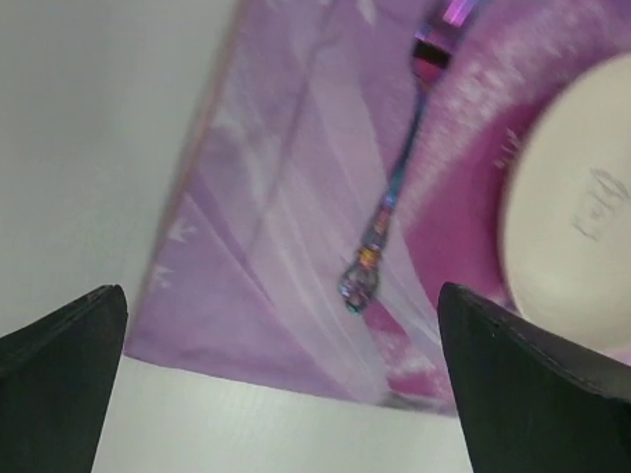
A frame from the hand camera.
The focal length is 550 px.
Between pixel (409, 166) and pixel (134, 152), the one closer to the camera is pixel (134, 152).
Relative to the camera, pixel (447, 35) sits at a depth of 0.31 m.
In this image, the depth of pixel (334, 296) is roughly 0.32 m.
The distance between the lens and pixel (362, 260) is 0.32 m.
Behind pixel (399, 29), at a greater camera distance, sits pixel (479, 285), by 0.06 m.
